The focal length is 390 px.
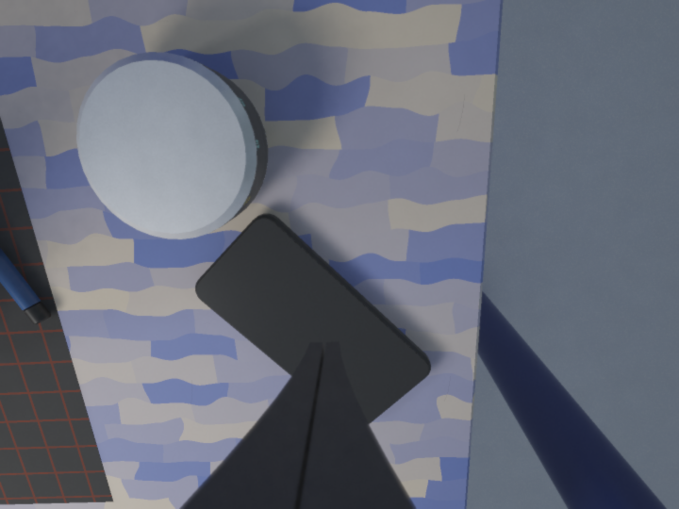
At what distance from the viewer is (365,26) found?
0.195 meters

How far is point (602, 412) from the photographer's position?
3.528ft

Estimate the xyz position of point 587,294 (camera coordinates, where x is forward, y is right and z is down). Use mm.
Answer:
(981, 615, 100)

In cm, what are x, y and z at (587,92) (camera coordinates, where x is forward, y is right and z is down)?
(85.1, 53.4, -34.9)

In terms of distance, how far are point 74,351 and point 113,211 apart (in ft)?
0.392

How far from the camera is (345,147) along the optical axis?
21.2cm

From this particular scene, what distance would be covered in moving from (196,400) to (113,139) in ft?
0.555

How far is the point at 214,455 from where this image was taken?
0.274 m

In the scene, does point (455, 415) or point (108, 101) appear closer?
point (108, 101)

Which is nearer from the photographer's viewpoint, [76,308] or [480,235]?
[480,235]

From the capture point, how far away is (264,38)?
19.8 centimetres

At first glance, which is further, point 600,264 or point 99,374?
point 600,264

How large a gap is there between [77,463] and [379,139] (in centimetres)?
30.2

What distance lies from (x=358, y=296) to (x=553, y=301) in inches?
36.52

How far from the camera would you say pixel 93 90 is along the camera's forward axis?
6.89 inches

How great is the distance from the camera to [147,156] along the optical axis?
0.598 ft

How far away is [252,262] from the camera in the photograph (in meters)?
0.224
